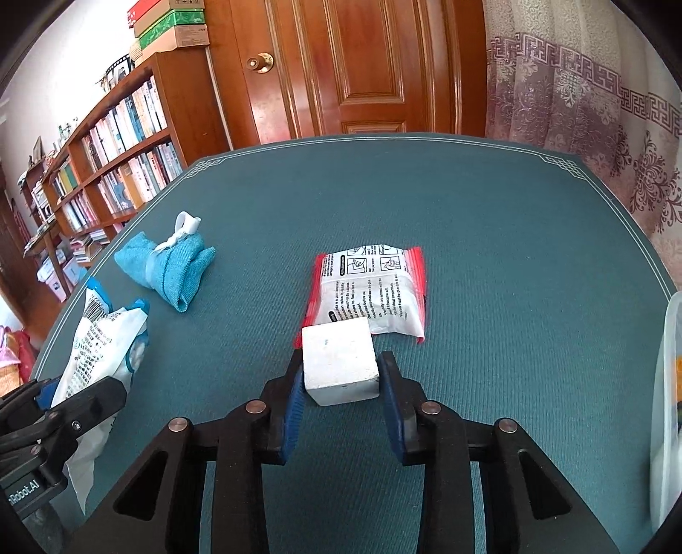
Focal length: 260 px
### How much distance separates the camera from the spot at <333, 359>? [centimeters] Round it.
Close to 11 centimeters.

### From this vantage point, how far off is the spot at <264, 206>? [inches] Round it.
10 inches.

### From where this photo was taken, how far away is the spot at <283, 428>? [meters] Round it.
0.07 meters, roughly.

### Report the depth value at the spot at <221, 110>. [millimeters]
679 millimeters from the camera.

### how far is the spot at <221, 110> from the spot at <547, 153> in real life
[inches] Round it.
Approximately 37 inches.

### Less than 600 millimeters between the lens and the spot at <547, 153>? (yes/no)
Yes.

